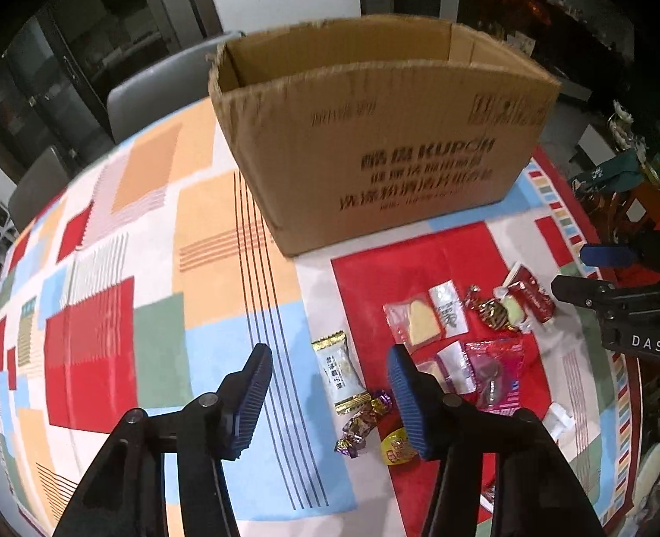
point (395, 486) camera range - 14.6cm
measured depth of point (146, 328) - 21.5cm
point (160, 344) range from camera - 20.8cm
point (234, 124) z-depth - 10.4cm
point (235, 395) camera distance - 7.8cm
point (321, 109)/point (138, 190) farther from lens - point (138, 190)
